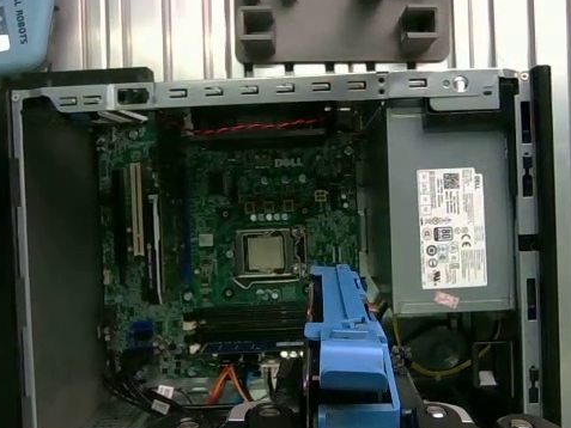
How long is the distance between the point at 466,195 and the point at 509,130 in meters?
0.049

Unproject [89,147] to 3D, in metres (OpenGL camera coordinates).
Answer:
(-0.180, 0.062, -0.444)

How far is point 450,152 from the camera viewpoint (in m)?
0.298

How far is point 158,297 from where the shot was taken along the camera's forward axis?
388 millimetres

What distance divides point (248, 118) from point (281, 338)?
0.747 ft

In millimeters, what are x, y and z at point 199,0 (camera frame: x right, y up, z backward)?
(-83, 207, -455)

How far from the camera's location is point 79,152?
1.371ft

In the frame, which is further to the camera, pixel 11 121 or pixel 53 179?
pixel 53 179

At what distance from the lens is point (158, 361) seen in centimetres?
46.1

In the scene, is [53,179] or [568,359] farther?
[568,359]

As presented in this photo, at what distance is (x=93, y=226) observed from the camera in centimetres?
45.0

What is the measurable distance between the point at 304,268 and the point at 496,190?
0.202 meters

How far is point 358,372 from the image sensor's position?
0.412ft

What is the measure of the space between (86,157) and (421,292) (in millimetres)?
318

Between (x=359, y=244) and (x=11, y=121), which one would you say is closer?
(x=11, y=121)

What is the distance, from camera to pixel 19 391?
31.0cm

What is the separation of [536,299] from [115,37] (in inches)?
16.91

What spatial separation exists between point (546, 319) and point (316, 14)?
0.330 meters

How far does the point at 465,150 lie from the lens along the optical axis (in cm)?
29.7

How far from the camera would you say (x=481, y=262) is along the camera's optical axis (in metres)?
0.300

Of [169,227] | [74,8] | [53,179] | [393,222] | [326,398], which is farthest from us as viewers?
[74,8]

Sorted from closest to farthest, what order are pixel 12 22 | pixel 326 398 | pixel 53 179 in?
pixel 326 398, pixel 53 179, pixel 12 22

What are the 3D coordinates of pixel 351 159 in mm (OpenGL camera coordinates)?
(62, 51, -442)
